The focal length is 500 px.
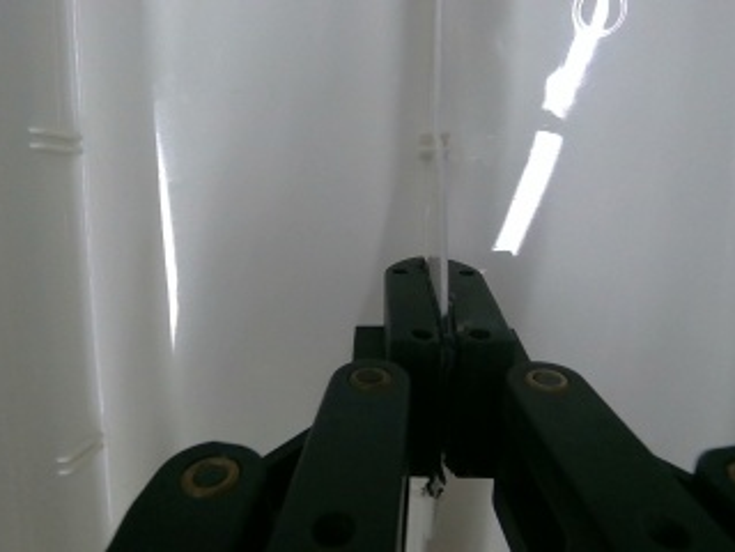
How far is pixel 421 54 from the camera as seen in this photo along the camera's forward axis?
146 mm

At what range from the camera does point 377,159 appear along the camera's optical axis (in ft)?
0.517

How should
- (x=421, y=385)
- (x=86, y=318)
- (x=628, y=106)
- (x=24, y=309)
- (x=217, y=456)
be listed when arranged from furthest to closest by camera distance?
(x=86, y=318) > (x=24, y=309) > (x=628, y=106) > (x=421, y=385) > (x=217, y=456)

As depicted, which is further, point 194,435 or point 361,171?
point 194,435

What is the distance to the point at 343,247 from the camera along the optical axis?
0.165 meters

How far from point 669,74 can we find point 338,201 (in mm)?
102

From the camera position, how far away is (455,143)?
14.9cm

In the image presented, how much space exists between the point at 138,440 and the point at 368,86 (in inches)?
5.86

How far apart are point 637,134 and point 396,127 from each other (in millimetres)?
70

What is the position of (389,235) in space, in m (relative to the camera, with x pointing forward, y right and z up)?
(0.162, 0.007, 0.013)

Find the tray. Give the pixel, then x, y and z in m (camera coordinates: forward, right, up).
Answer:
(244,173), at (0.165, -0.040, 0.034)

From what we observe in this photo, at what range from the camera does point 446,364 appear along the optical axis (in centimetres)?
8.4

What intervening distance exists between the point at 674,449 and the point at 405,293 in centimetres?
12.0

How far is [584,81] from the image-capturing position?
0.138m

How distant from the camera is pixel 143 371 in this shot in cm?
18.1

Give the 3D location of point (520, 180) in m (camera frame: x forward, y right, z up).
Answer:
(0.148, 0.046, 0.029)

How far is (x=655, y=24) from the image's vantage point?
131 millimetres

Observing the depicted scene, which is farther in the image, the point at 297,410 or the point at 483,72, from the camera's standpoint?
the point at 297,410
